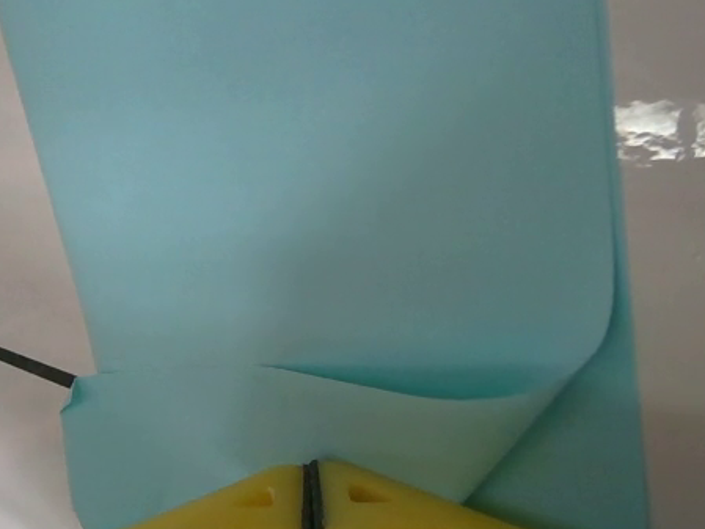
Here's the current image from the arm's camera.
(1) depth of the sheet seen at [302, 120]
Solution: Estimated at 3.1 inches.
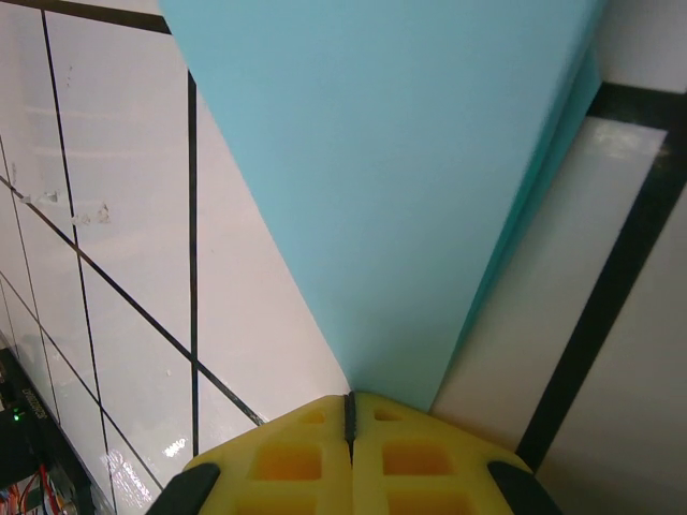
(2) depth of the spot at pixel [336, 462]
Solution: Estimated at 2.5 inches.
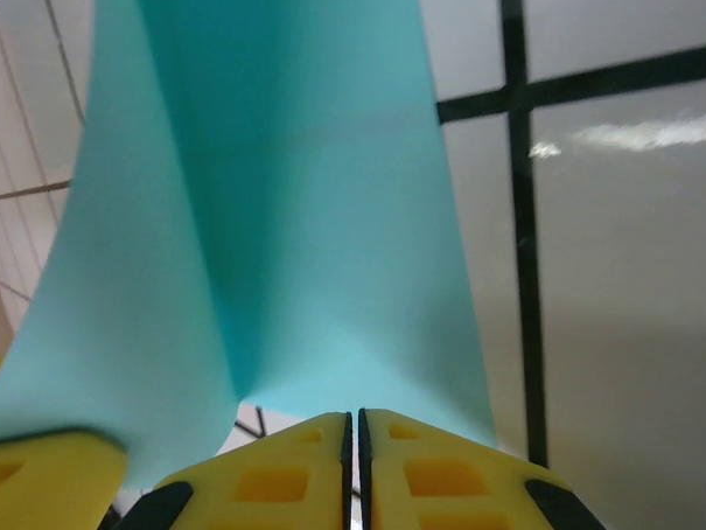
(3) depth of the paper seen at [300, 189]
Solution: Estimated at 4.4 inches.
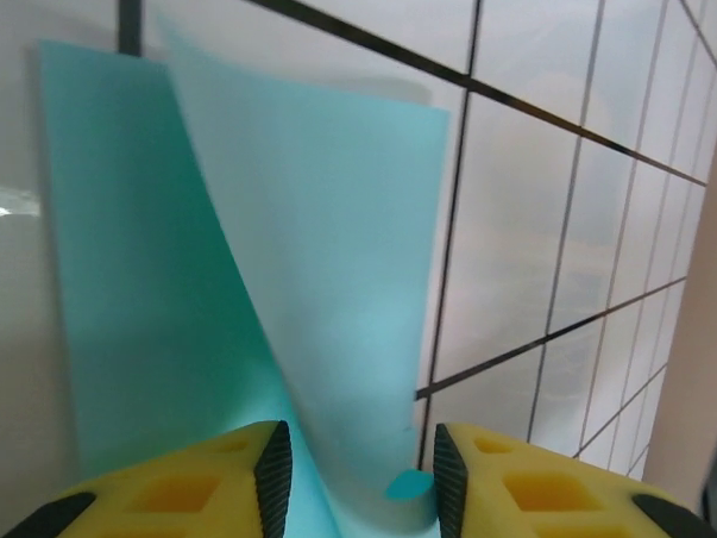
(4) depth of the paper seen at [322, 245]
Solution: Estimated at 4.4 inches.
